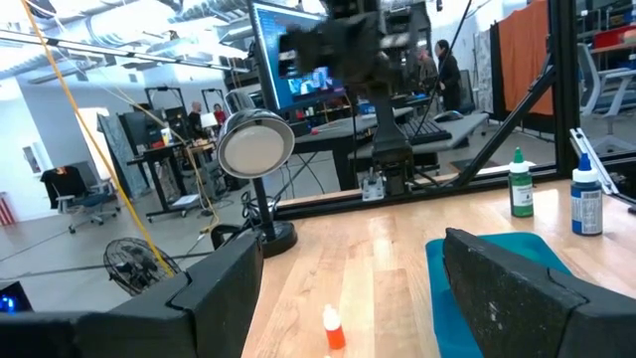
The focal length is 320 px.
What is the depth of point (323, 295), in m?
0.462
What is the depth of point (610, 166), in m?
0.676
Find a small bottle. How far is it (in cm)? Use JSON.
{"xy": [586, 190], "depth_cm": 45.0}
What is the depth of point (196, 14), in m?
4.308
